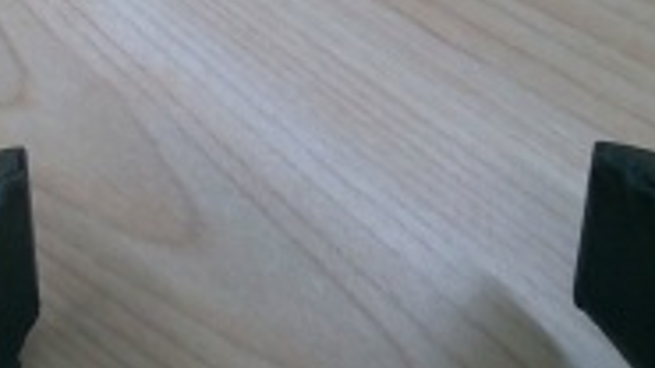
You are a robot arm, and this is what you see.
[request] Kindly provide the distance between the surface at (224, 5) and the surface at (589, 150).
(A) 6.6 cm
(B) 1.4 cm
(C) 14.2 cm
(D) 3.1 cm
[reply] (A)
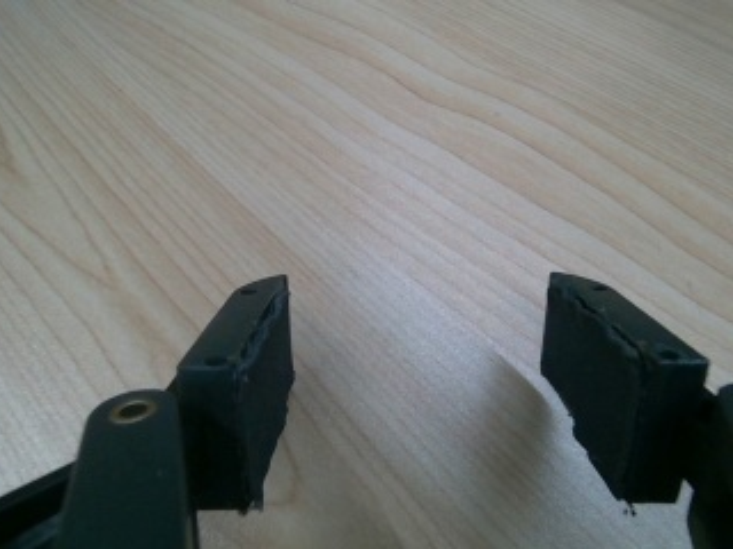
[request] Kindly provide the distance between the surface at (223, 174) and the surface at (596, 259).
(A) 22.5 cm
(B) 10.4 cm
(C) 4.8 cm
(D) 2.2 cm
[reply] (B)
